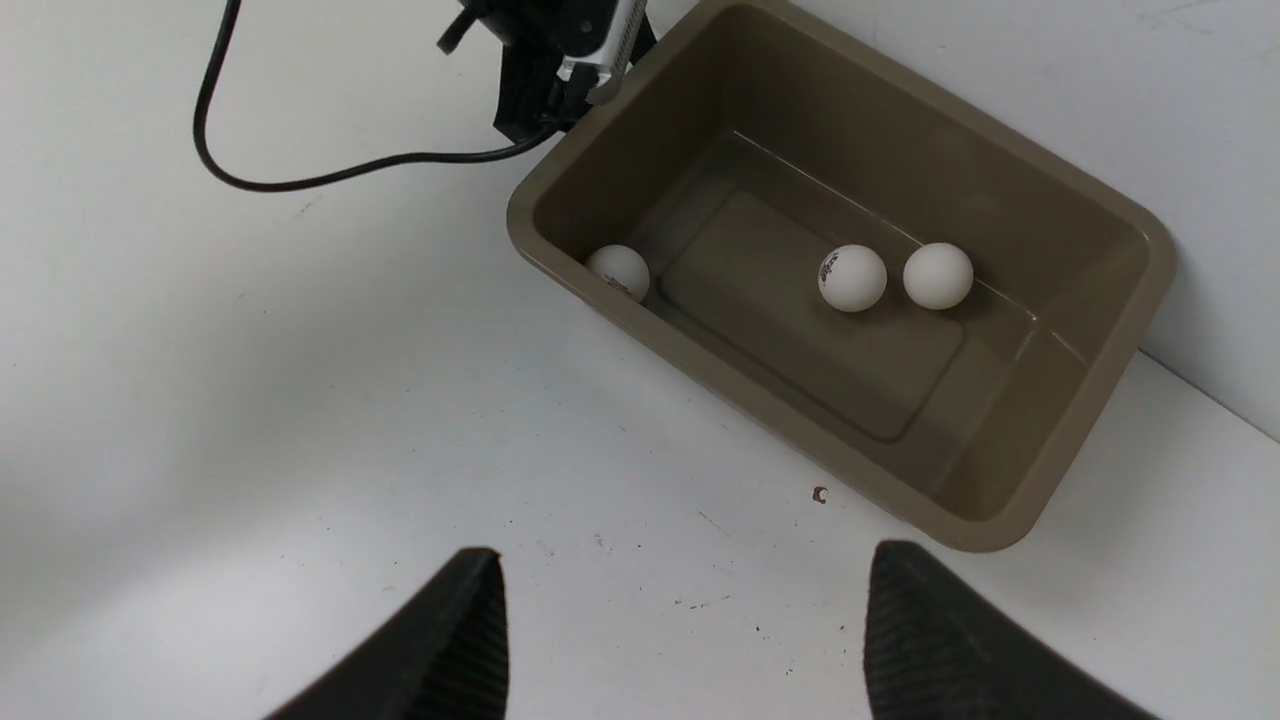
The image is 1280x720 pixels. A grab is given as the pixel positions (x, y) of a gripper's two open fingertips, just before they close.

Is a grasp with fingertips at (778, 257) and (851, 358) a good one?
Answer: No

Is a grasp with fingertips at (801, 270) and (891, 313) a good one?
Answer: Yes

